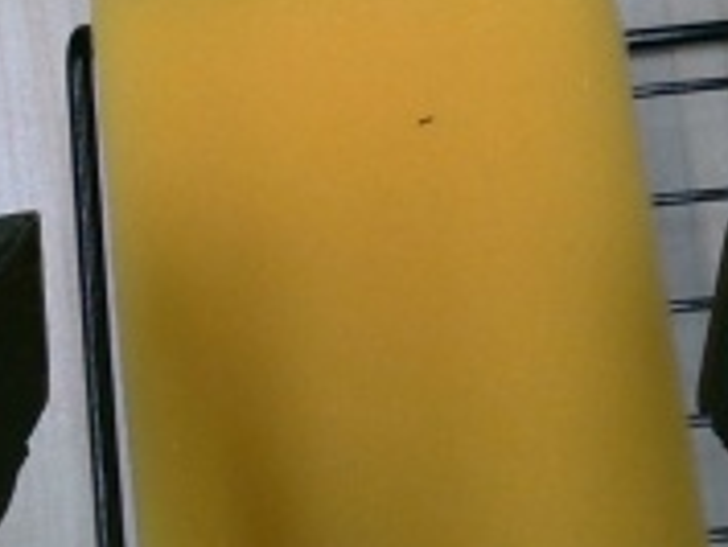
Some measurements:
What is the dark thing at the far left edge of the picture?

A gripper finger.

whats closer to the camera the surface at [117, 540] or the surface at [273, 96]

The surface at [273, 96]

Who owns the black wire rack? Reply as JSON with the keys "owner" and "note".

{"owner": null, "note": "The photo can't tell who owns the rack."}

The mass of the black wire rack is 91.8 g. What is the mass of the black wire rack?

The black wire rack has a mass of 91.8 g.

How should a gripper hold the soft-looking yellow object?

Gently, by its two long sides.

